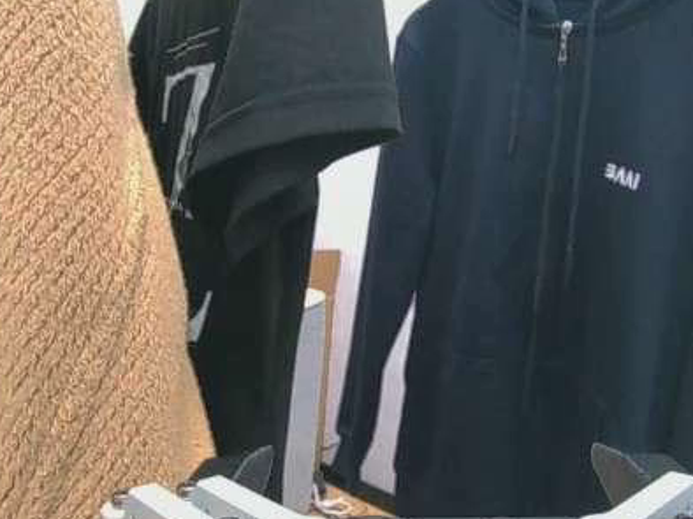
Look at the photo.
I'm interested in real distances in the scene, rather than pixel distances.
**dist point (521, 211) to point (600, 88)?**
approx. 13.8cm

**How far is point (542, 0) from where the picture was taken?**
approx. 68.3cm

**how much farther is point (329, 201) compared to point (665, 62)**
approx. 145.1cm

